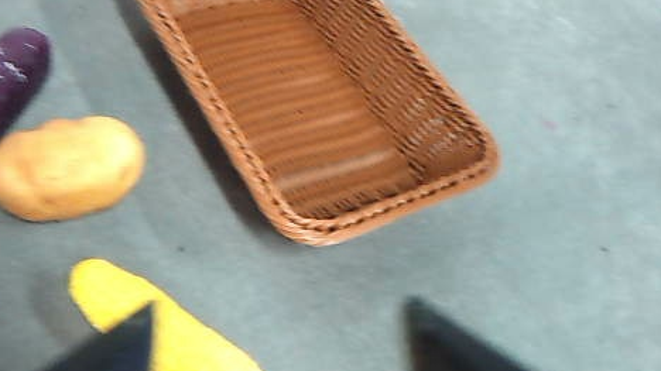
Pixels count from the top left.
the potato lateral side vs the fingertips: Left
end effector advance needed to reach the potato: 0.247 m
